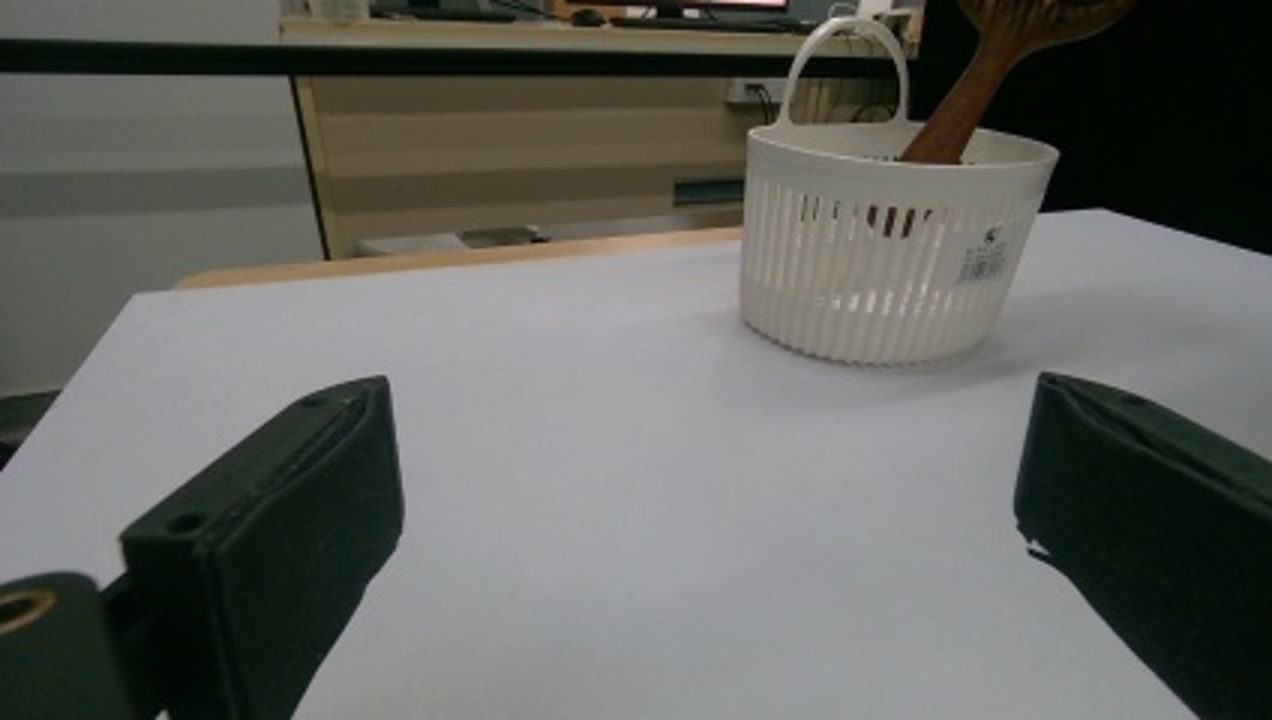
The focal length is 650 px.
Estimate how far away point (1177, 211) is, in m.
0.878
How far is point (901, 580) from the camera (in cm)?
20.3
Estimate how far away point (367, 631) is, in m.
0.180
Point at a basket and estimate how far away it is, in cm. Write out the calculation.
Pixel: (883, 247)
Edge pixels: (748, 153), (1020, 255)
Span in pixels = sqrt((1020 - 748)**2 + (255 - 153)**2) = 290 px
Actual span ~ 14.3 cm
Distance from the camera = focal length * actual span / span in pixels = 650 * 14.3 / 290 = 32.1 cm
